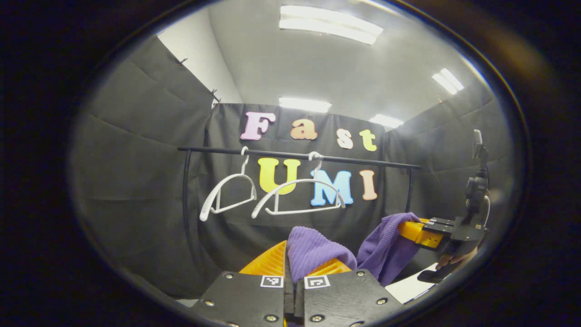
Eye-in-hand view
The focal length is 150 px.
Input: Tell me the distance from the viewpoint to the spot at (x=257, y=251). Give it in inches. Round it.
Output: 32 inches
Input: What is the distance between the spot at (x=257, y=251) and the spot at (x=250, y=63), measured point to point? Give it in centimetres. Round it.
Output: 289 centimetres
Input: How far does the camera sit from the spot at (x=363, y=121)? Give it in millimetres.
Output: 1222 millimetres
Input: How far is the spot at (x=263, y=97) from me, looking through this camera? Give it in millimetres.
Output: 2884 millimetres
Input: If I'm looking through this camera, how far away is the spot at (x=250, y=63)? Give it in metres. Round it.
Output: 1.83 metres
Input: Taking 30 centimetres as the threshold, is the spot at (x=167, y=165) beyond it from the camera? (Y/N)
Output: Y
